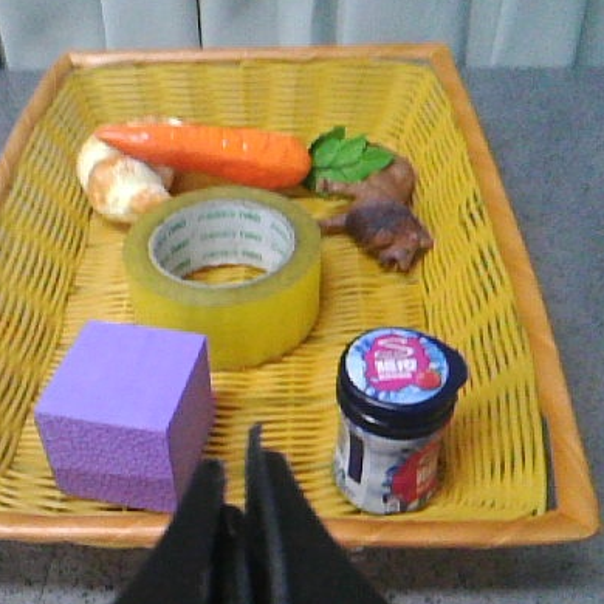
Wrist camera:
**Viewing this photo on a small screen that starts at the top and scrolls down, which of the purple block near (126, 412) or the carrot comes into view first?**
The carrot.

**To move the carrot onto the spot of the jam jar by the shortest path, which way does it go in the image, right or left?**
Right.

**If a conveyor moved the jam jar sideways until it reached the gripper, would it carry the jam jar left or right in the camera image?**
Left.

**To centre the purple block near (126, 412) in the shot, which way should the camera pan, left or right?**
Left.

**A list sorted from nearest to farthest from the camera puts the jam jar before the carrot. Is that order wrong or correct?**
Correct.

